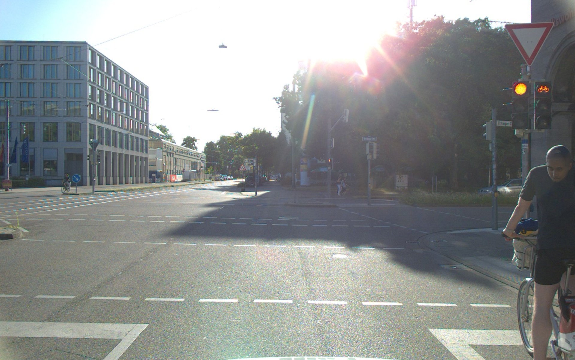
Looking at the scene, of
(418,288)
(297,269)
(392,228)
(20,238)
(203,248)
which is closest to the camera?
(418,288)

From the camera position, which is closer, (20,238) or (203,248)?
(203,248)

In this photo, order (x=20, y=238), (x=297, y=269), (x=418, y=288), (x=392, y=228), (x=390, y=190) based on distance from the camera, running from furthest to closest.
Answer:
(x=390, y=190) > (x=392, y=228) > (x=20, y=238) > (x=297, y=269) > (x=418, y=288)

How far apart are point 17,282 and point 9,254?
2.71 meters

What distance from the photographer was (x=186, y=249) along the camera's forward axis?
34.2 feet

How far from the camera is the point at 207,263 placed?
8900 mm

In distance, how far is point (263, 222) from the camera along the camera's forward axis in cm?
1684

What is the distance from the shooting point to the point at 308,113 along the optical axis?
5085 centimetres

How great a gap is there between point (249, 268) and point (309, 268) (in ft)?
3.50

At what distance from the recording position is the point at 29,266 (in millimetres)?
8200

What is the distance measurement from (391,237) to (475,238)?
7.03 feet

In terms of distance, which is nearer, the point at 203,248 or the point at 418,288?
the point at 418,288

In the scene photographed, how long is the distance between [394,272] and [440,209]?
15.4 m

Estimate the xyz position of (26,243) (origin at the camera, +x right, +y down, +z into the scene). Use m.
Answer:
(-5.88, 1.39, 10.69)

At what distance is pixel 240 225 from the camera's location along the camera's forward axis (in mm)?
15735

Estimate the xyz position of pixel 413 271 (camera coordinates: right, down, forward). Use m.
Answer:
(2.13, 1.58, 8.48)

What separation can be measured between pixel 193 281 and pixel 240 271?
1.08 meters

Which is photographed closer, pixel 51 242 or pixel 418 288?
pixel 418 288

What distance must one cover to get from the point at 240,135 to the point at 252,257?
70.1 m

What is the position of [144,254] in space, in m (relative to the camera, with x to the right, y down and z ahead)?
(-2.93, 1.46, 9.62)

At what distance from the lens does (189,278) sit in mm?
7494

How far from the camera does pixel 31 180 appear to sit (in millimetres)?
72370

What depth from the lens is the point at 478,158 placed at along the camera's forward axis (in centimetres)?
4230
